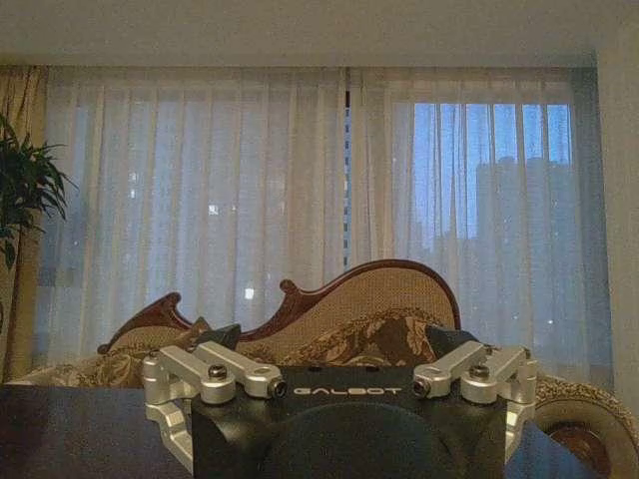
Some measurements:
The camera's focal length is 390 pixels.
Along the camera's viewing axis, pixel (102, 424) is 0.49 m out.
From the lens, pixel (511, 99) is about 2.57 m away.
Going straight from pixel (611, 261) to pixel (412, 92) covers 1.54 m.
